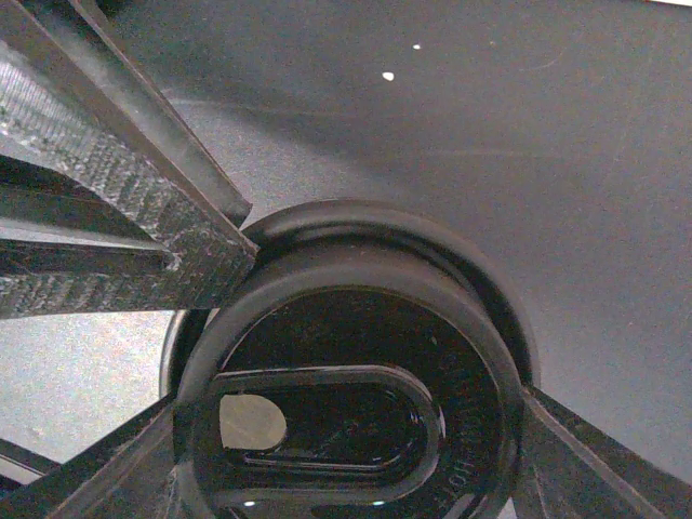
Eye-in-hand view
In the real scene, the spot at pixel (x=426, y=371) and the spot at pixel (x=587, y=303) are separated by 14 cm, point to point.
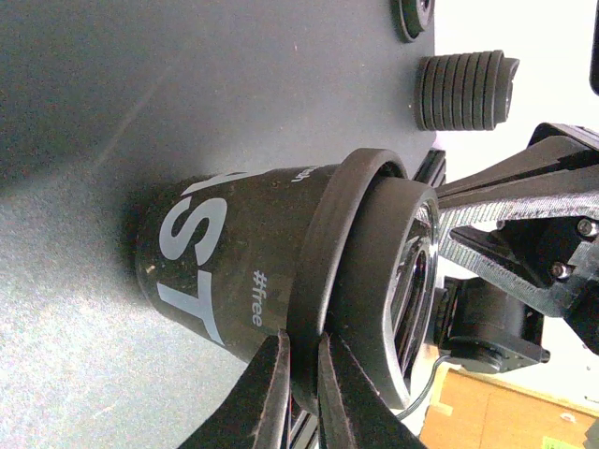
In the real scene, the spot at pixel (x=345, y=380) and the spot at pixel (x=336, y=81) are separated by 25 cm, point to point.
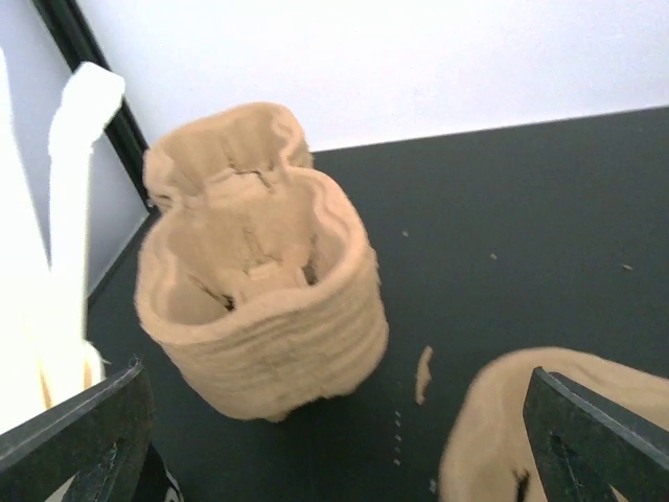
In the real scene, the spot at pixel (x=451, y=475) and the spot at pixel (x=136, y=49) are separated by 51 cm, point to point.
